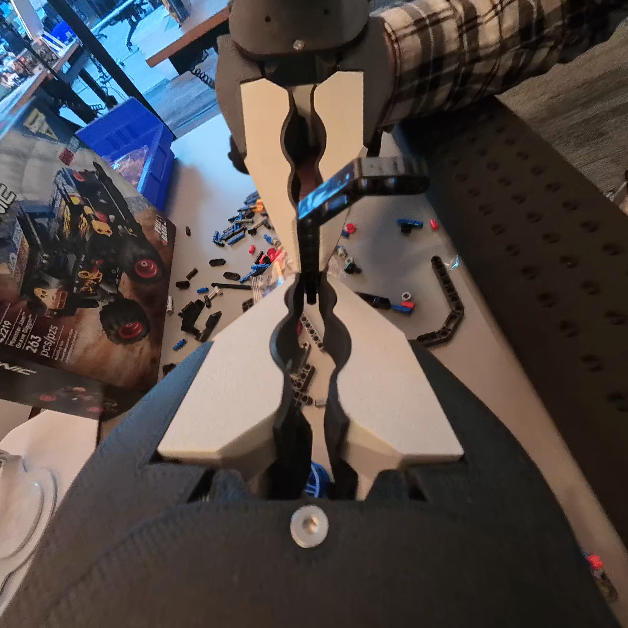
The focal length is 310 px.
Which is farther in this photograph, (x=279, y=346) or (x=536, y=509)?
(x=279, y=346)

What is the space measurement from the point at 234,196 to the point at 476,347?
0.366 meters

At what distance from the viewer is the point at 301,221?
0.103 meters

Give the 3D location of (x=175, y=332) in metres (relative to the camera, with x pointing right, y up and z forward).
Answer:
(-0.156, -0.021, 0.346)

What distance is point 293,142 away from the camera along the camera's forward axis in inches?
6.64

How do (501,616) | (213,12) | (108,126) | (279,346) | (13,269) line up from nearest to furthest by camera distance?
(501,616), (279,346), (13,269), (108,126), (213,12)

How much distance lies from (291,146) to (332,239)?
63mm

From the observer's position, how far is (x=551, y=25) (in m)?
0.241

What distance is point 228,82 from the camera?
159mm

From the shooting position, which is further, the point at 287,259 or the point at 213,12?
the point at 213,12

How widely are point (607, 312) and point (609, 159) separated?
50.13 inches

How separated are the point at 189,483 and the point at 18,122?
1.261ft

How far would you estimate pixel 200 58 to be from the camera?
1399 millimetres

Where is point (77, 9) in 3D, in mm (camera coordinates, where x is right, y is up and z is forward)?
(-3214, 4140, 4148)

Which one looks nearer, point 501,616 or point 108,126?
point 501,616

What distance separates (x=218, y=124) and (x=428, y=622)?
0.689 metres

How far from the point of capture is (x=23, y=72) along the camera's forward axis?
2.230 meters

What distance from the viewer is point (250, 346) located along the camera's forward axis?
92 mm

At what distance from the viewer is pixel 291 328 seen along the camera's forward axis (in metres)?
0.107

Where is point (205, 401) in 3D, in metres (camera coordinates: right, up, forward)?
(-0.027, -0.021, 0.075)

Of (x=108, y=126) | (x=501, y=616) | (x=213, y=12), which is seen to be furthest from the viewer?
(x=213, y=12)

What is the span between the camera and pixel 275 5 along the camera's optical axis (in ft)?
0.520

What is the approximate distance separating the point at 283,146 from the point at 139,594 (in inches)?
6.43
